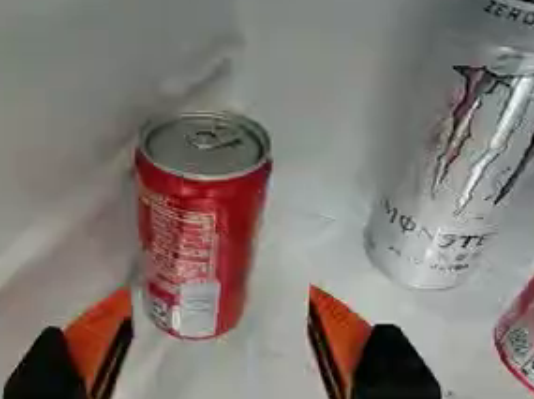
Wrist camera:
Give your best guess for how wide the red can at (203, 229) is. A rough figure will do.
0.05 metres

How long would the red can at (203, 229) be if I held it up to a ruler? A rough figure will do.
0.11 metres

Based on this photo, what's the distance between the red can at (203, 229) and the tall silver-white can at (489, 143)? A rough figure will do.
0.13 metres

